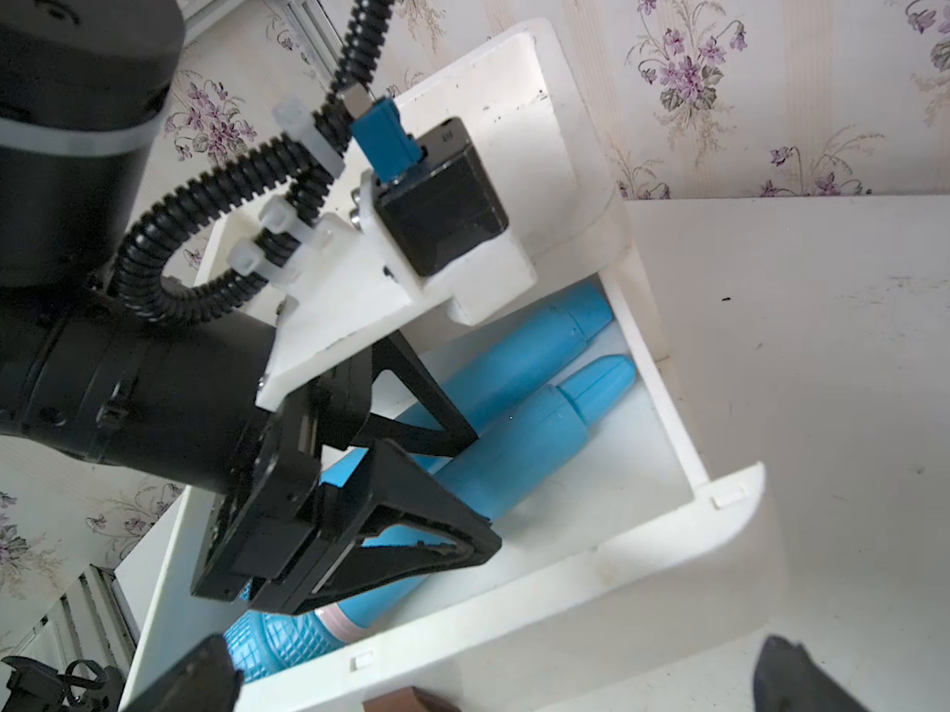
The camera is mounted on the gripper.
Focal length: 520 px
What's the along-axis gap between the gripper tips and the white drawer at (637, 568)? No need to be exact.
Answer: 4 centimeters
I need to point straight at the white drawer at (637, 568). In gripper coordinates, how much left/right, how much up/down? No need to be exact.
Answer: 4 centimeters to the right, 2 centimeters down
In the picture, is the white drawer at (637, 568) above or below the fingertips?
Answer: above
